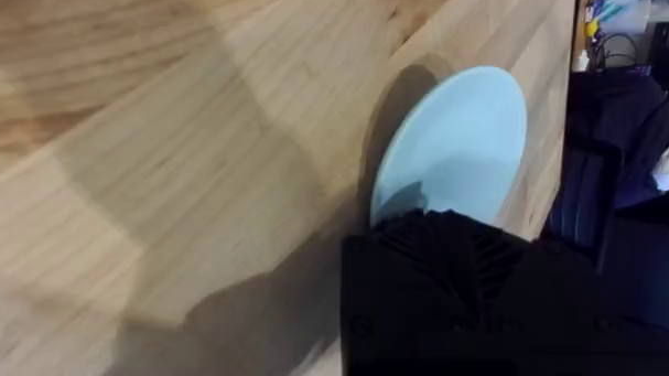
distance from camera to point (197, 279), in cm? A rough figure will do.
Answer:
I'd estimate 12 centimetres.
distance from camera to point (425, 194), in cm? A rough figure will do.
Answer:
I'd estimate 19 centimetres.
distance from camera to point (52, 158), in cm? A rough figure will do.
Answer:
I'd estimate 8 centimetres.
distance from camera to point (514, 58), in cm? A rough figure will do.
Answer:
I'd estimate 32 centimetres.
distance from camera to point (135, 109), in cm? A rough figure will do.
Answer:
I'd estimate 9 centimetres.
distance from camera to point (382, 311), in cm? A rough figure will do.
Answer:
I'd estimate 13 centimetres.
